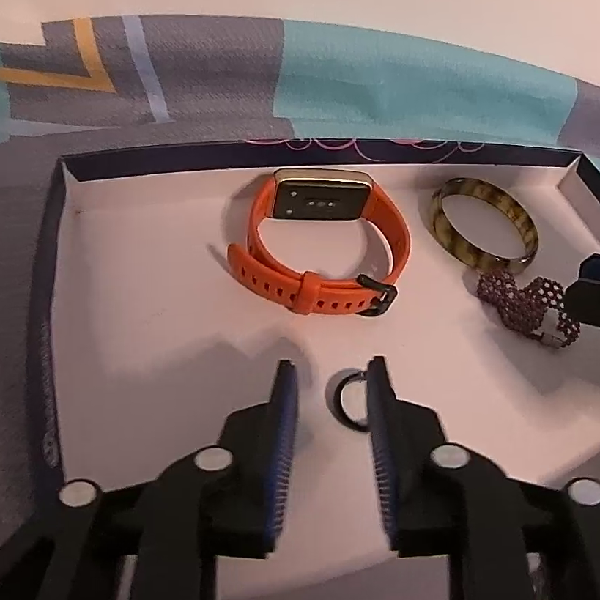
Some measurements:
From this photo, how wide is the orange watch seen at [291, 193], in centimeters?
~6.6 centimeters
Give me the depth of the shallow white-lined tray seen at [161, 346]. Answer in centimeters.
~14.6 centimeters
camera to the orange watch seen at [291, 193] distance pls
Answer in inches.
~7.3 inches
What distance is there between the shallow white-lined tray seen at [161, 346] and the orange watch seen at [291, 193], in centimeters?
~8.2 centimeters
